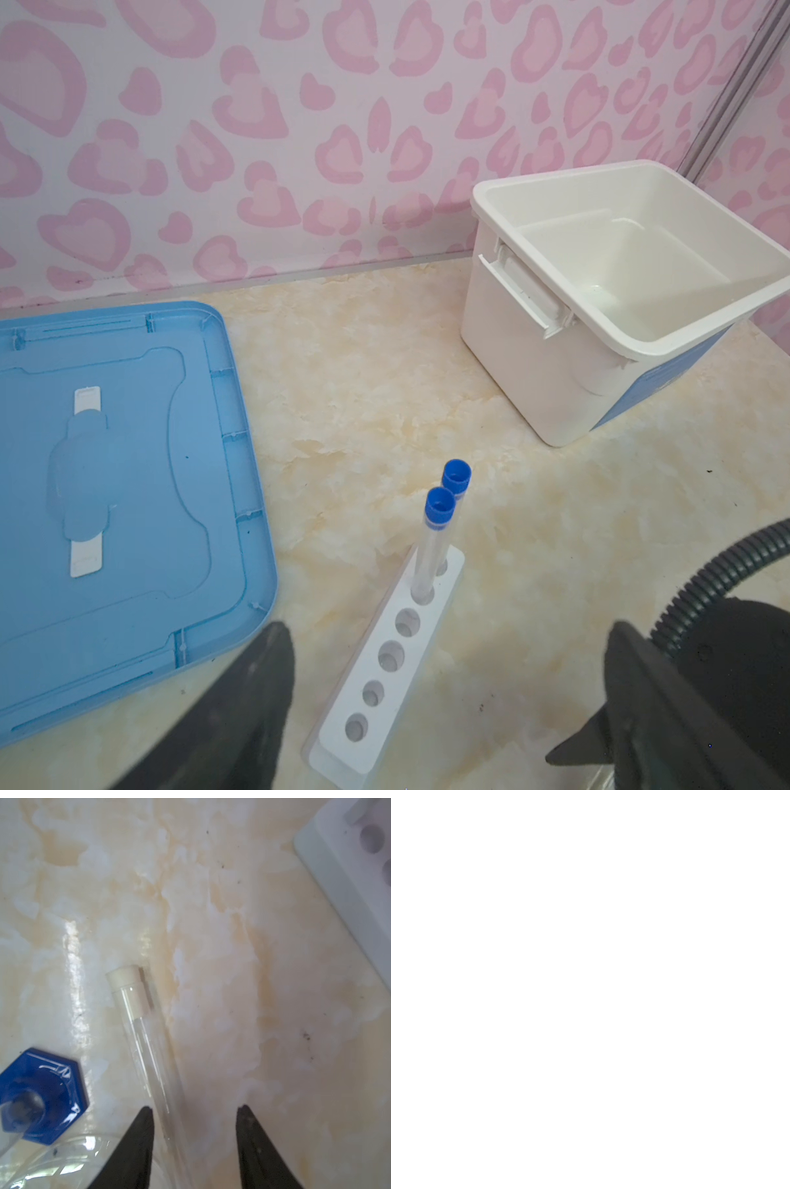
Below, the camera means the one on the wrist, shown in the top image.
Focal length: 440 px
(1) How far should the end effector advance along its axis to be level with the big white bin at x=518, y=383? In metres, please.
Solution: roughly 0.366 metres
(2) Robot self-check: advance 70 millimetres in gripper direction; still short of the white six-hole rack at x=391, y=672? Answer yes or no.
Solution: yes
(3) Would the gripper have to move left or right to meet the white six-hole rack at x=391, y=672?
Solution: left
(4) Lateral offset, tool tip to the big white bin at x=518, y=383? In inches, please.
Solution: right: 3.3 inches
